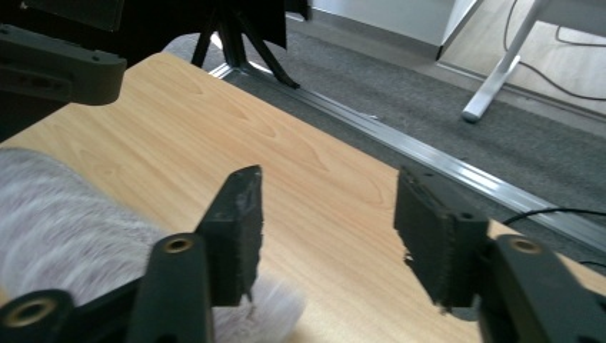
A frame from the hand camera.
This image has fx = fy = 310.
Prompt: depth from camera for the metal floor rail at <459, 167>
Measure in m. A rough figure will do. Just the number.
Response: 1.1

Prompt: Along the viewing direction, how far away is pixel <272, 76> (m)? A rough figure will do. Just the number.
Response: 1.4

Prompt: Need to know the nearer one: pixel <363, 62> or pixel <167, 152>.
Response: pixel <167, 152>

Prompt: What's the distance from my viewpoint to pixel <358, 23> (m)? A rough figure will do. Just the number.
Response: 1.5

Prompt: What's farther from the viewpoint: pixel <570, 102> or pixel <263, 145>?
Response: pixel <570, 102>

